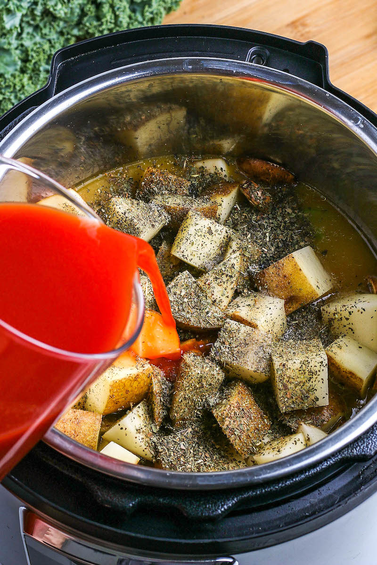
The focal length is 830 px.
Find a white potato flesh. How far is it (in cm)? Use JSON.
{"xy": [299, 375], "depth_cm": 44.8}
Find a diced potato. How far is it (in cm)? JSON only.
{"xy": [241, 418], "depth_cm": 43.4}
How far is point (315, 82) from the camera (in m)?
0.484
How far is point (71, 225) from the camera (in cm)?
34.9
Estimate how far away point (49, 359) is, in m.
0.300
